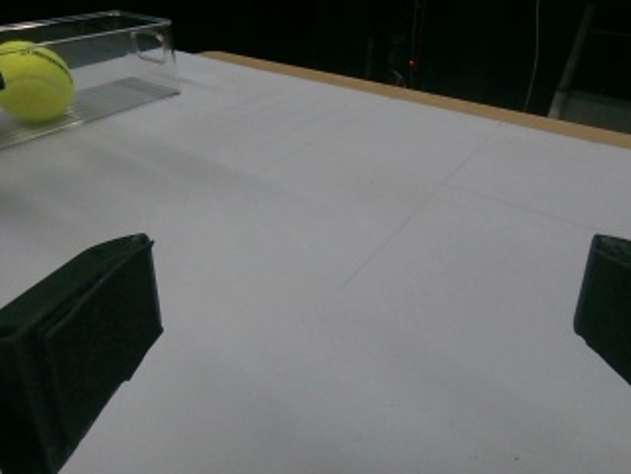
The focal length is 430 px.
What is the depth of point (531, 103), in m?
1.509
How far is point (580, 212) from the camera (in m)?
0.282
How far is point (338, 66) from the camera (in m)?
1.461
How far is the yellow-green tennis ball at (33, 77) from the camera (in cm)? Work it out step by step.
Actual size: about 6.1 cm
Opposite edges: (33, 44), (33, 121)
Apparent size = 121 - 44 = 77 px
Depth = focal length * actual size / apparent size = 430 * 6.1 / 77 = 34.1 cm
